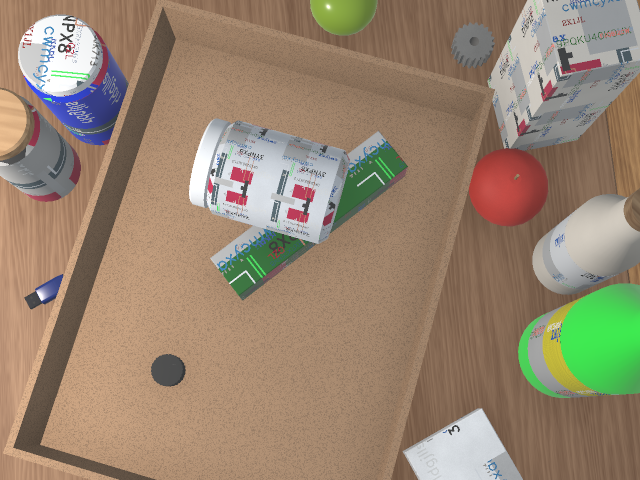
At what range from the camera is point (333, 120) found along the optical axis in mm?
867

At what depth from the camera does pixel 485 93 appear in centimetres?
79.6

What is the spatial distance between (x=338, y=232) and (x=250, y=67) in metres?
0.177

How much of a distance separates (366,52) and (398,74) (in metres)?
0.084

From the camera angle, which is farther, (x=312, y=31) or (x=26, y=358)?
(x=312, y=31)

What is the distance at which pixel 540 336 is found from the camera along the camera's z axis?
2.457ft

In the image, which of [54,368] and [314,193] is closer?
[314,193]

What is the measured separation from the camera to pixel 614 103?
1680mm

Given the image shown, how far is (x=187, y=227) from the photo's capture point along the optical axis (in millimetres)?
849

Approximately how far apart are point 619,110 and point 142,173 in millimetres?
1089

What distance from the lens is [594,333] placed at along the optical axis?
0.627m

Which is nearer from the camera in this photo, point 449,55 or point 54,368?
point 54,368

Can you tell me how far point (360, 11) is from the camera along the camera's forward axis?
838mm

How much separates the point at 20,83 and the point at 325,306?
0.353 metres

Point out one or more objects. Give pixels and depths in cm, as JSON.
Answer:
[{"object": "gear", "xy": [478, 42], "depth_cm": 86.6}]

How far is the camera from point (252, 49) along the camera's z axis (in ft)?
2.792

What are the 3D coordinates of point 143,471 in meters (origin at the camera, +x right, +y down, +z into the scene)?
(-0.152, 0.200, 0.810)

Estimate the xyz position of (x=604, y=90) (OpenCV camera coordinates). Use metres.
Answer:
(0.218, -0.115, 0.721)
